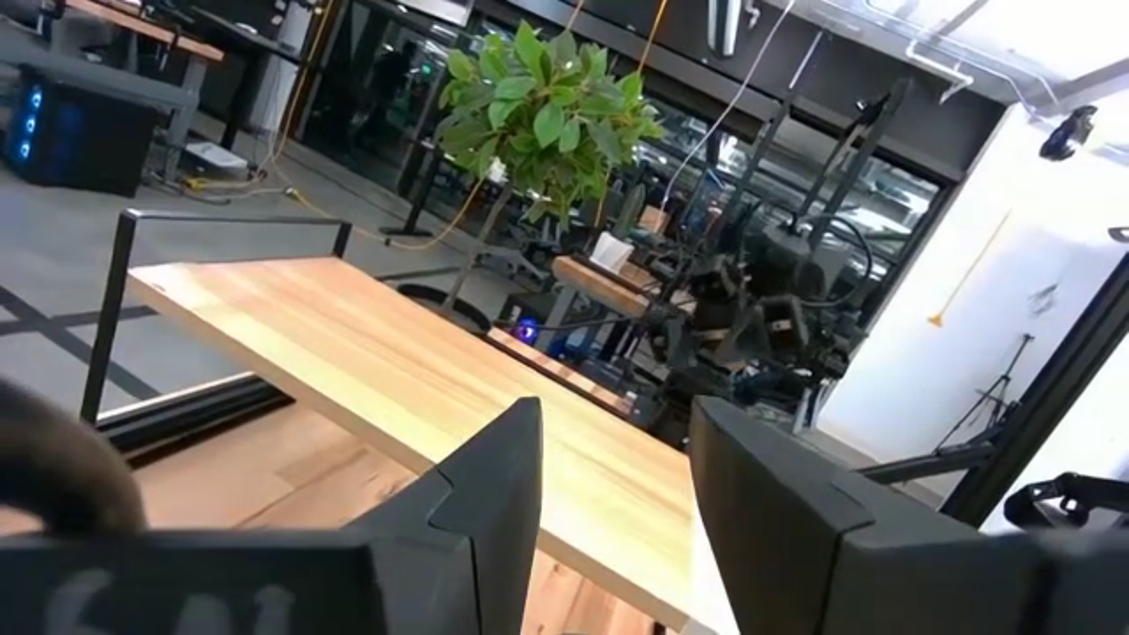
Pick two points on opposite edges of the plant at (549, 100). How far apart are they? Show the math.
Real span ≈ 13.8 cm
Edges: (502, 164), (591, 46)
Apparent span = √((591 - 502)² + (164 - 46)²) = 148 px
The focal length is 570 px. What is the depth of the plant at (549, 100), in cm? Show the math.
Distance from the camera = focal length · real span / apparent span = 570 · 13.8 / 148 = 53.1 cm
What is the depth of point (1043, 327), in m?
3.696
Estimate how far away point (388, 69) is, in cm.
462.9
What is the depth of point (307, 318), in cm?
37.5
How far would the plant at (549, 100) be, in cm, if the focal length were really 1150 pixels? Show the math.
Distance from the camera = focal length · real span / apparent span = 1150 · 13.8 / 148 = 107.2 cm
